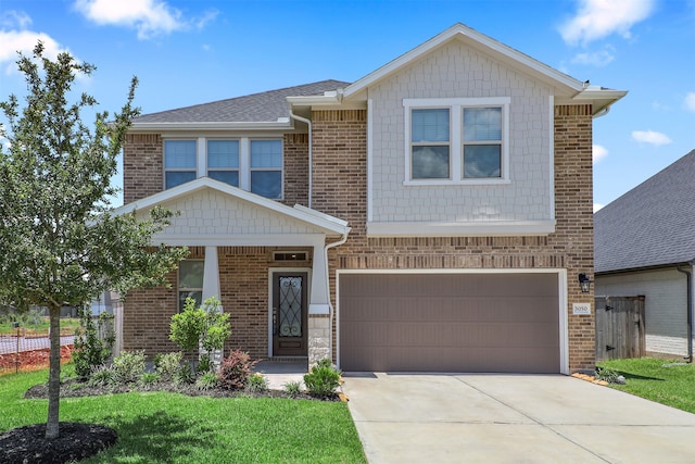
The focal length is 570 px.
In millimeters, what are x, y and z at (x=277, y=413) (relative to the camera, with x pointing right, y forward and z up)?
(-963, 7879, -2493)

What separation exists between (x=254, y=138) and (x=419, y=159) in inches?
156

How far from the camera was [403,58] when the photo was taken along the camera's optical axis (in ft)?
38.5

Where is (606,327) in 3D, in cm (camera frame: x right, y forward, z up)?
(705, 1561, -260)

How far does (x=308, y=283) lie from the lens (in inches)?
528

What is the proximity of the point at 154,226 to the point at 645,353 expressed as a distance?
45.3 ft

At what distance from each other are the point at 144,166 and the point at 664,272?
13527 millimetres

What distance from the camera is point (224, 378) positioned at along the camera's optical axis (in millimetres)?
9539

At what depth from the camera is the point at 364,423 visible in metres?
7.80

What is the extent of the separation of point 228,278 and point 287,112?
428cm

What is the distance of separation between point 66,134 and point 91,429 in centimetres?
349

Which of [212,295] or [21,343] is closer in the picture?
[212,295]

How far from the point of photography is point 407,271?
40.0 feet

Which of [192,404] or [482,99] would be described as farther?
[482,99]

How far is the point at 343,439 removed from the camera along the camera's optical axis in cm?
678

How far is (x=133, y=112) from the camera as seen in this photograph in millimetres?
6953

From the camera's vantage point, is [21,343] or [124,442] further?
[21,343]

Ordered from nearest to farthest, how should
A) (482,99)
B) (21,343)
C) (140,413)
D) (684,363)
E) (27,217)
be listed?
(27,217) → (140,413) → (482,99) → (684,363) → (21,343)

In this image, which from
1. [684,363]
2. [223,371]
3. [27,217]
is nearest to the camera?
[27,217]

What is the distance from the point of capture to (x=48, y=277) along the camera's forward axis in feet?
20.6

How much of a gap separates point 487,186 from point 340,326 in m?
4.29

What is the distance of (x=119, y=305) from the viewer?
12.5 m

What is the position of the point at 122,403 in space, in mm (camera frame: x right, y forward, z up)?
(-3296, 8383, -2510)
